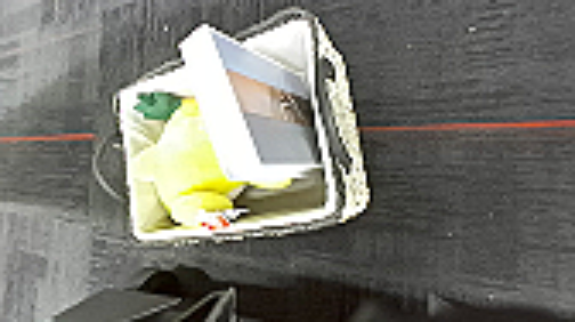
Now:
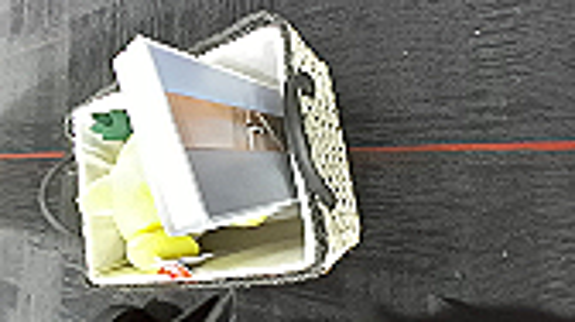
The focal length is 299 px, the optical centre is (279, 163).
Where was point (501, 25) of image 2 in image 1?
[492, 24]
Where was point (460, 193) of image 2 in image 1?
[454, 165]
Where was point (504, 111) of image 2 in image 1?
[493, 96]
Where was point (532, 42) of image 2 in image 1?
[517, 38]
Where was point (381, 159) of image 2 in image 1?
[388, 137]
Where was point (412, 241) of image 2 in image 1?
[412, 207]
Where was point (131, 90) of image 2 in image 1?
[195, 67]
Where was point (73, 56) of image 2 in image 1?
[104, 46]
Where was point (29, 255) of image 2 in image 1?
[57, 229]
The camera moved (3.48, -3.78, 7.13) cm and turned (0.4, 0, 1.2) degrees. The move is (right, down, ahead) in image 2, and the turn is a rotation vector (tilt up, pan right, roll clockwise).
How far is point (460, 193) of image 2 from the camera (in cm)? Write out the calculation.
Match in image 1: (454, 165)
Lens distortion: small
With the camera's turn undone = (454, 165) rotated by (-0.4, 0, -1.2) degrees = (454, 163)
Parallax in y = 163 − 193 = -30 px
Pixels from centre = 163 − 163 = 0 px
Depth = (focal length × move down − pixels from centre × move ahead) / parallax = (299 × (-3.78) − 0 × 7.13) / (-30) = (-1130.22 − 0) / (-30) = -1130.22 / (-30) = 37.7 cm
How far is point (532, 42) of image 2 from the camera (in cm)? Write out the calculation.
Match in image 1: (517, 38)
Lens distortion: small
With the camera's turn undone = (517, 38) rotated by (-0.4, 0, -1.2) degrees = (514, 36)
Parallax in x = 514 − 532 = -18 px
Pixels from centre = 514 − 279 = 235 px
Depth = (focal length × move right − pixels from centre × move ahead) / parallax = (299 × 3.48 − 235 × 7.13) / (-18) = (1040.52 − 1675.55) / (-18) = -635.03 / (-18) = 35.3 cm
